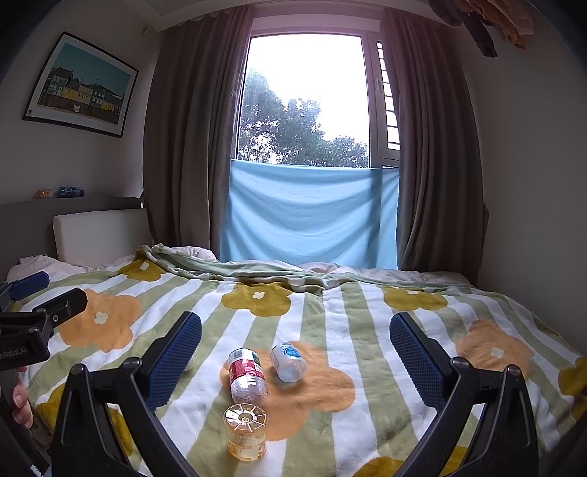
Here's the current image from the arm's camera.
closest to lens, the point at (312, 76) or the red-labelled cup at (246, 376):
the red-labelled cup at (246, 376)
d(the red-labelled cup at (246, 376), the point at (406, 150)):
121 cm
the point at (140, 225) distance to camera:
111 cm
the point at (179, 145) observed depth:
112 cm
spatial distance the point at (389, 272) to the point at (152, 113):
176 cm
